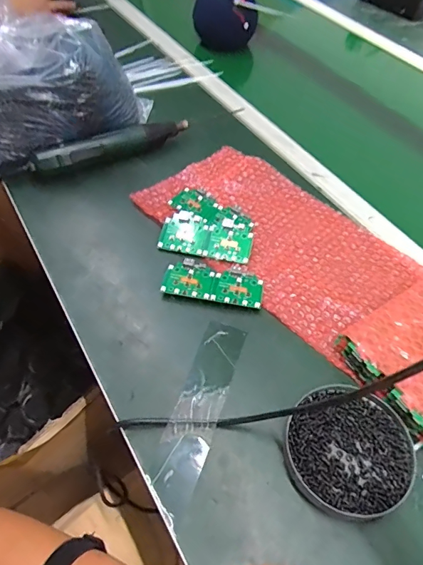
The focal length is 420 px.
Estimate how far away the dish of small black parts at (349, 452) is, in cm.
39.0
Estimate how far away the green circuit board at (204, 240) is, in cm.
54.6
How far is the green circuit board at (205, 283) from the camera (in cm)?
50.8
